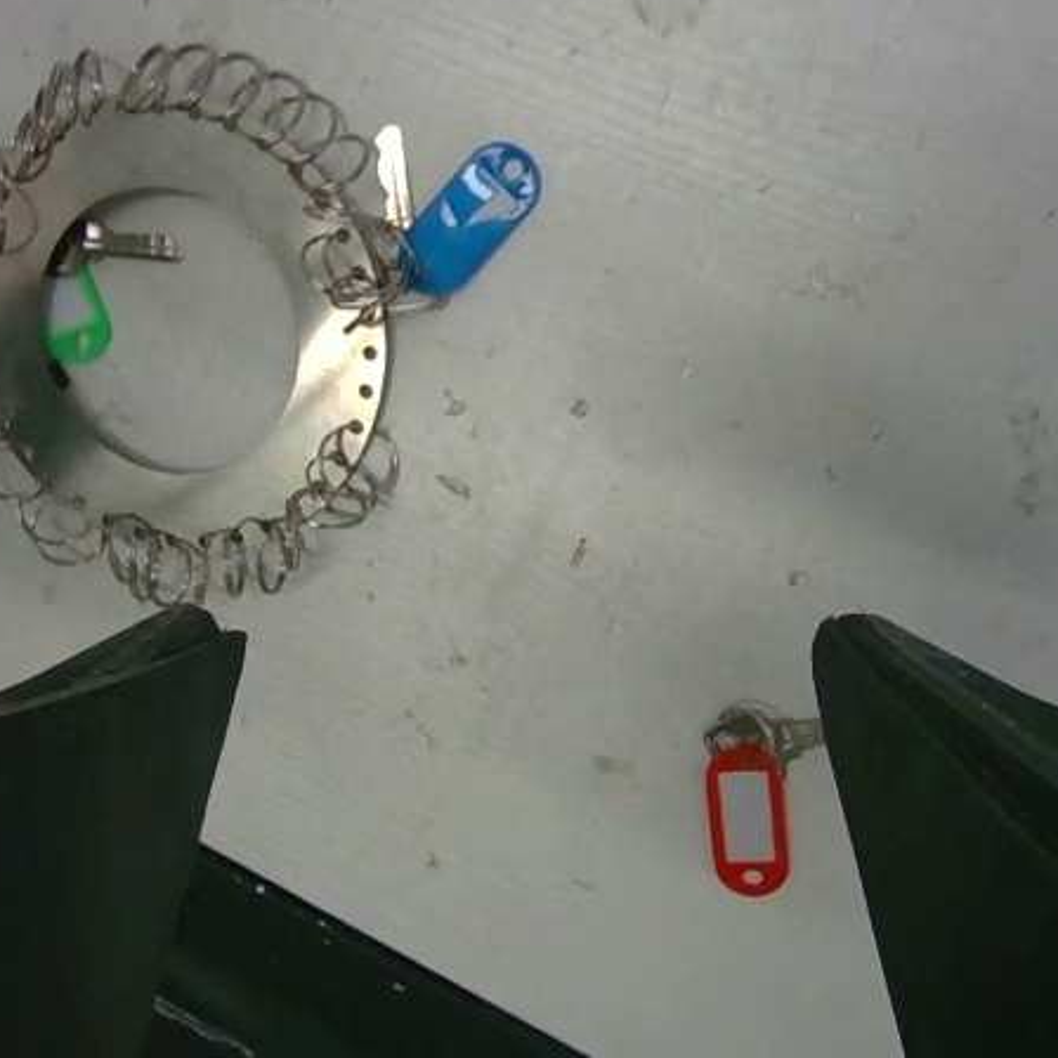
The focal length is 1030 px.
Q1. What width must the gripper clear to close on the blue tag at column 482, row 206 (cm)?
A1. 2 cm

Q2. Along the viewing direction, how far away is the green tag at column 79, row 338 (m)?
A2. 0.32 m

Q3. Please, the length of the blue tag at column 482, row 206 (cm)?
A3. 5 cm

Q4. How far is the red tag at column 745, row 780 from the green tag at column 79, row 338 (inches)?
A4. 10 in

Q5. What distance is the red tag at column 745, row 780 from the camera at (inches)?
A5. 12 in

